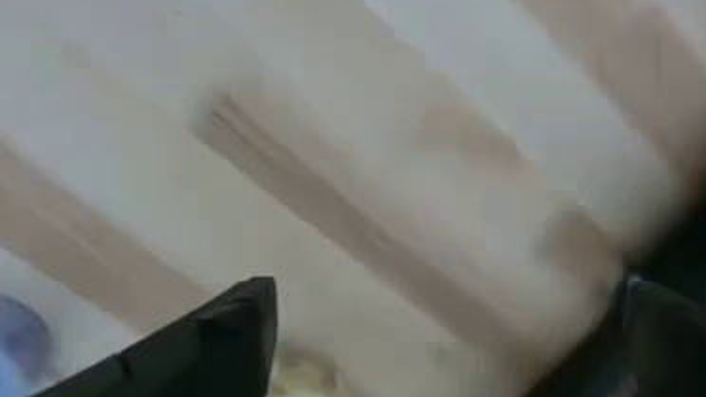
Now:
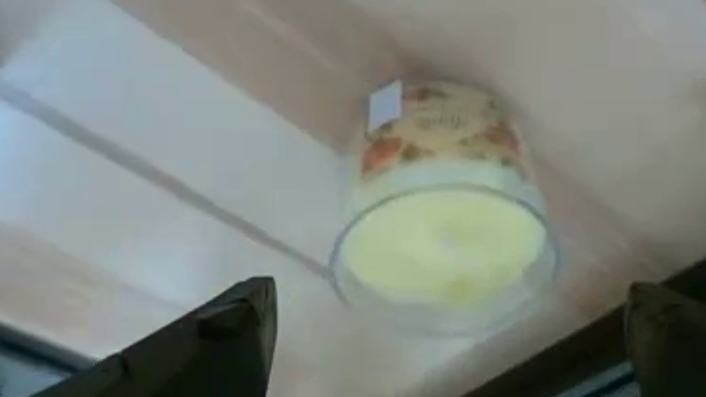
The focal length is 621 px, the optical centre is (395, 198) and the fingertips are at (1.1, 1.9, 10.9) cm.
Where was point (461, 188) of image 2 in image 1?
out of view
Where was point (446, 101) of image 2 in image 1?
[300, 368]
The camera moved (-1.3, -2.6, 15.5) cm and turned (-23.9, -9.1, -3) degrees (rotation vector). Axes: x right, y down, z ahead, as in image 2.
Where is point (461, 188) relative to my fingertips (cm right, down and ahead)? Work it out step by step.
Same point in image 1: out of view, so can't triangulate
Depth by eye ≈ 13.5 cm
Right of the camera = (x - centre x) · depth / focal length = (461 - 395) · 13.5 / 621 = 1.4 cm
Down from the camera = (y - centre y) · depth / focal length = (188 - 198) · 13.5 / 621 = -0.2 cm
Offset = (right, down, depth) - fingertips = (1.4, -0.2, 13.5) - (1.1, 1.9, 10.9) = (0.3, -2.1, 2.6) cm
If I closed now, would that point be between the fingertips? no
